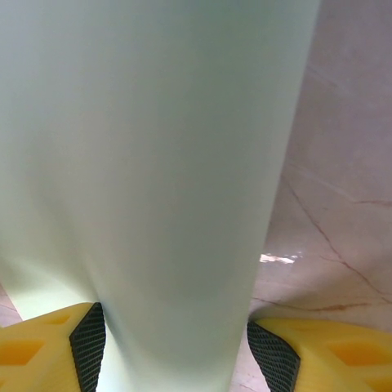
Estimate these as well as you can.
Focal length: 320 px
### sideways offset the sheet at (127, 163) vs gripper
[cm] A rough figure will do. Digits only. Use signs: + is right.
-1

